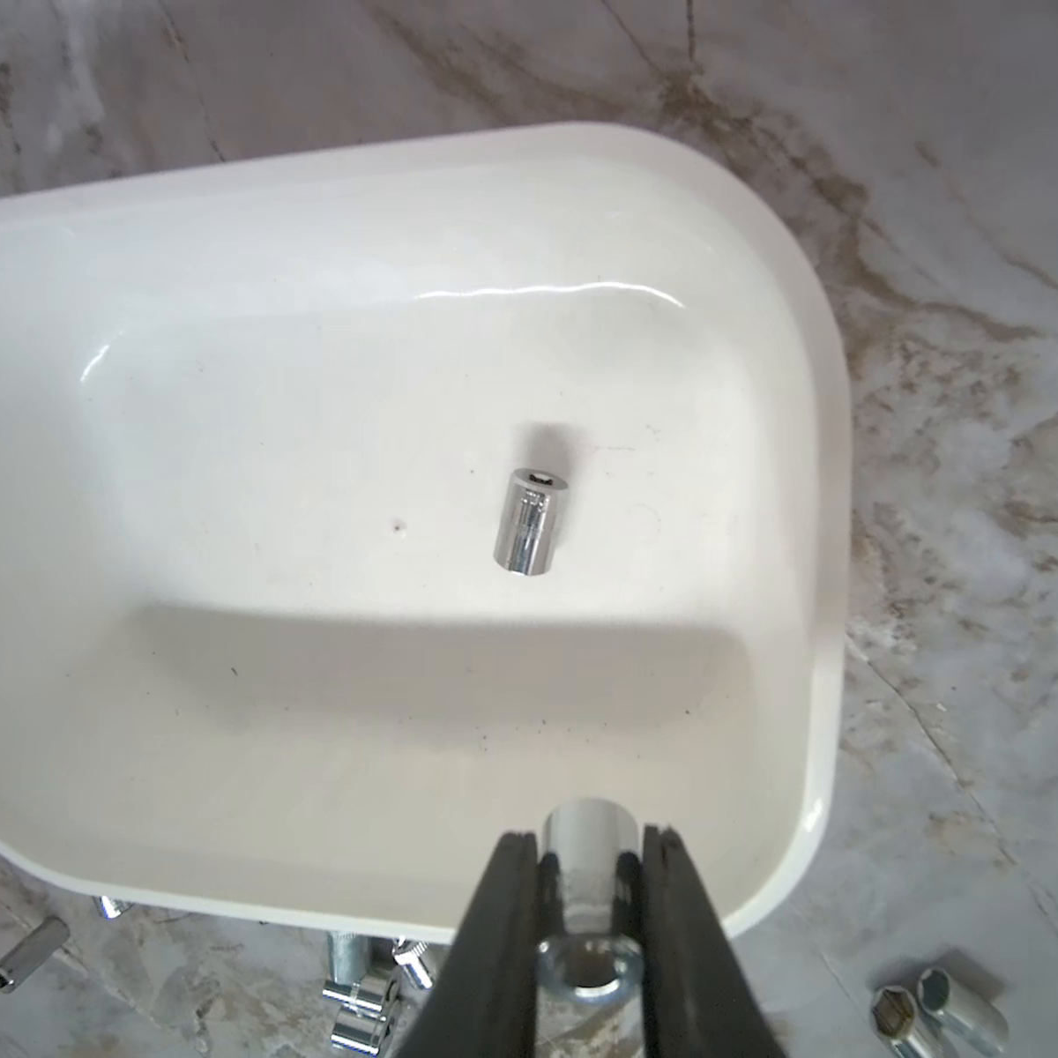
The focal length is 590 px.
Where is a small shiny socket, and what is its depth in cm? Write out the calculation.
Location: (537, 494)
Endpoints: (516, 573), (542, 471)
Apparent size = sqrt((542 - 516)^2 + (573 - 471)^2) = 105 px
True size: about 3.1 cm
Distance = focal length * true size / apparent size = 590 * 3.1 / 105 = 17.4 cm
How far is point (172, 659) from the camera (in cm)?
22.2
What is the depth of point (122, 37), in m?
0.172
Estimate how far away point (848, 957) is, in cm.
20.9
